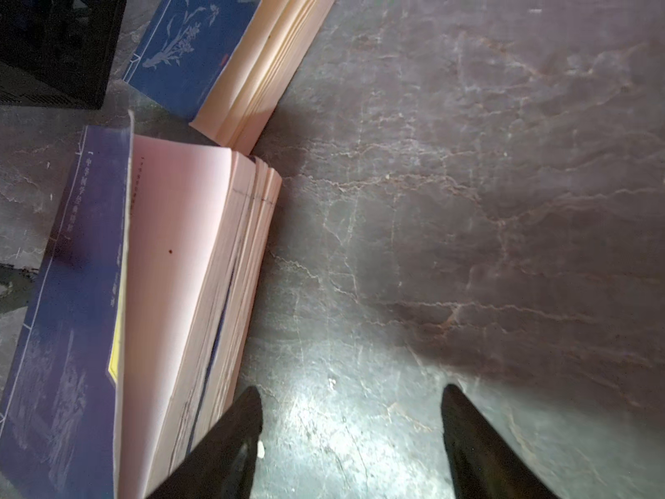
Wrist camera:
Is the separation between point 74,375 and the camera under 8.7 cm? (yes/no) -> No
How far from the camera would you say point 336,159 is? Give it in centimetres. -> 17.1 cm
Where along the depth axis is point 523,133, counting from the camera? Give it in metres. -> 0.136 m
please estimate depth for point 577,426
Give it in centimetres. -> 11.6 cm
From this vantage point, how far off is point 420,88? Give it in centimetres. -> 15.7 cm
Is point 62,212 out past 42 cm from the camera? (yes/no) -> No
